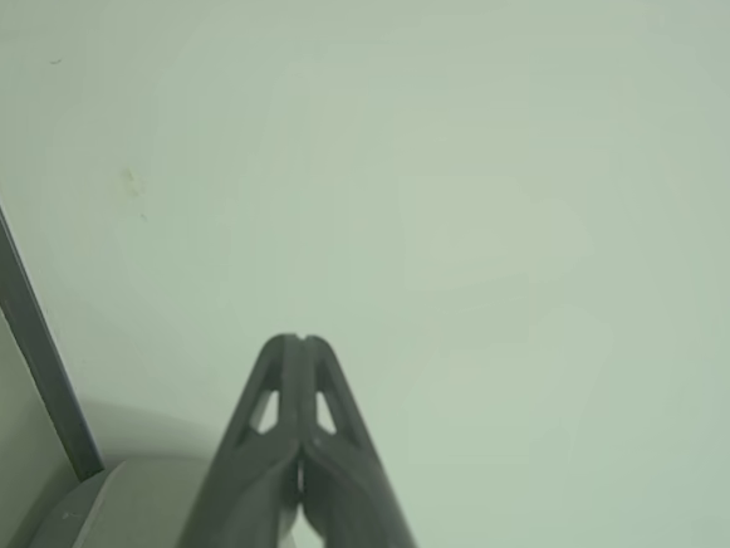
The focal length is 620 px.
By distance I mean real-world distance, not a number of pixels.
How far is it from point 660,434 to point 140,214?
0.663 meters

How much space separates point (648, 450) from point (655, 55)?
45.8cm

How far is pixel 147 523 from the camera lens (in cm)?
69.6

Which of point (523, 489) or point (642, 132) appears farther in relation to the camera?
point (523, 489)

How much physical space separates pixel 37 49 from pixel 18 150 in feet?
0.368

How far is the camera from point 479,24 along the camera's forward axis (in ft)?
1.879

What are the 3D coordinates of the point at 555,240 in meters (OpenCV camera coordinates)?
(0.197, -0.033, 0.657)

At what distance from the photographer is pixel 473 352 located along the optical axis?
0.721 m

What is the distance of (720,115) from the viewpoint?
593 millimetres

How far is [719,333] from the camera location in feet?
2.262

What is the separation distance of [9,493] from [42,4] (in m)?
0.575

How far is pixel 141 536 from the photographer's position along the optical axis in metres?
0.679

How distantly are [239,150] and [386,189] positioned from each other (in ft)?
0.512

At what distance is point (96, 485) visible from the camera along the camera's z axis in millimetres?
755

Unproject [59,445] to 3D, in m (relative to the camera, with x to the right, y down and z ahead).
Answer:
(-0.443, 0.250, 0.828)

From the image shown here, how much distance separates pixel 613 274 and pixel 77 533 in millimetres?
683

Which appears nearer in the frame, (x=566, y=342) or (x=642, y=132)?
(x=642, y=132)

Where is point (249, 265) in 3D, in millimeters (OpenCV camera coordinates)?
(-128, -10, 688)

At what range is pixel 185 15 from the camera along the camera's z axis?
575mm

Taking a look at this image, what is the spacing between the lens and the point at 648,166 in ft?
2.030
